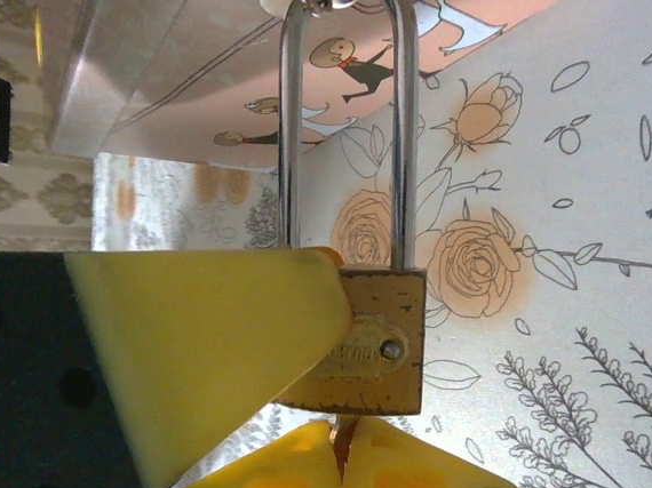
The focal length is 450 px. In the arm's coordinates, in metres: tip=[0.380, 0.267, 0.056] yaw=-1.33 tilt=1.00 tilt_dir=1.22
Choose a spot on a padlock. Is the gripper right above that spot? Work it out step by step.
Padlock: pixel (371, 376)
Spot straight below the gripper: (342, 443)
Error right in the picture ≈ 0.018 m
Error up in the picture ≈ 0.017 m
Picture right, in the arm's axes = (cos(yaw), sin(yaw)) = (cos(-1.33), sin(-1.33)) = (0.238, -0.971)
Picture up, in the arm's axes = (-sin(yaw), cos(yaw)) = (0.971, 0.238)
Move = error right × picture right + error up × picture up = 0.018 × (0.238, -0.971) + 0.017 × (0.971, 0.238) = (0.021, -0.013) m
New position = tip + move = (0.380, 0.267) + (0.021, -0.013) = (0.401, 0.254) m
Length of the move = √(0.021² + (-0.013)²) = 0.025 m
Lined up (within 0.02 m)? 0.025 ≥ 0.02, so no
